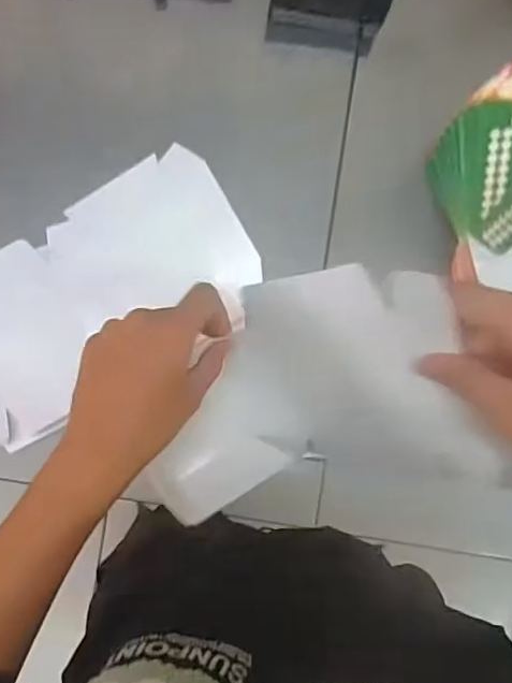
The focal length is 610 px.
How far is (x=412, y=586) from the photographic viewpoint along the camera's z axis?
0.579 m

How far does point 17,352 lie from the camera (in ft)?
1.907

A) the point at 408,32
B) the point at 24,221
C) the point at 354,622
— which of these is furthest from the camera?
the point at 408,32

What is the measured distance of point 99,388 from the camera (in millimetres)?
382

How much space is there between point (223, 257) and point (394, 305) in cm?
27.4

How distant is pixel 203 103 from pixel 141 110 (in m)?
0.071

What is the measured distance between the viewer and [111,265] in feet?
2.037

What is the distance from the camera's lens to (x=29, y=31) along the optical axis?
70.4 centimetres

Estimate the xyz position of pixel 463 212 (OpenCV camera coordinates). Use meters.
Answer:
(0.181, -0.106, 0.633)

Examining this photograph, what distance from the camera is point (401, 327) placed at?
1.250ft

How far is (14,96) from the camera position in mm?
724

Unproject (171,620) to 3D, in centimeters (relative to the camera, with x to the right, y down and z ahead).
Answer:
(-9.0, 29.8, 59.8)

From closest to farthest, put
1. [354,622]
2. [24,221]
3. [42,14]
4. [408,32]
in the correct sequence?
[354,622] → [42,14] → [24,221] → [408,32]

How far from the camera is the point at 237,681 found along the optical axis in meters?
0.307

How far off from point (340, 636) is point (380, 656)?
4.1cm

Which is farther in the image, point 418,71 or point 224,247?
point 418,71

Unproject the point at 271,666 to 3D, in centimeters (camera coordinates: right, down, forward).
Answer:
(1.5, 33.5, 58.2)

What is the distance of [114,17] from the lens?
2.330ft

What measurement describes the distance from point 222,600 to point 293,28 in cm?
59.3

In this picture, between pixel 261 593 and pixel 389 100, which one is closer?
pixel 261 593

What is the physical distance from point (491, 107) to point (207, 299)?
326 mm

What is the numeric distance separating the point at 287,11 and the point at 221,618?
24.25 inches

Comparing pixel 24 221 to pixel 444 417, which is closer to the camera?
pixel 444 417
